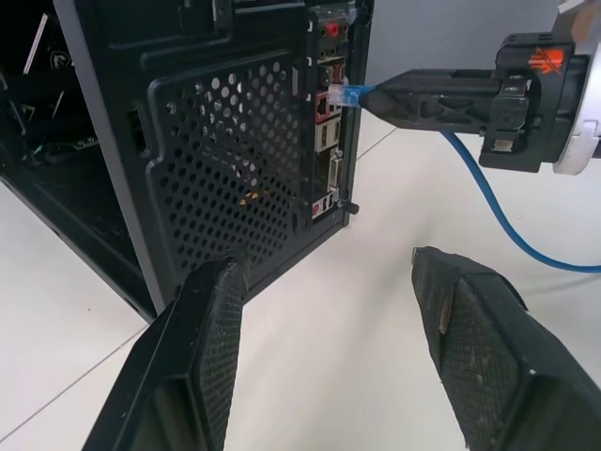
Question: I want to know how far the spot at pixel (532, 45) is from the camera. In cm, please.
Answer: 15.5 cm

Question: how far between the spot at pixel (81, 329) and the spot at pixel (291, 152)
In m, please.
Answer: 0.186 m

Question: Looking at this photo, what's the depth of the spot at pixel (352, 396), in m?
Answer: 0.212 m

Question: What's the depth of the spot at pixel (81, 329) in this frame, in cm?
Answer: 24.9 cm

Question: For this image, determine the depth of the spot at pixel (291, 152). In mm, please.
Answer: 242 mm

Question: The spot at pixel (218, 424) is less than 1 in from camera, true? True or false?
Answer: false

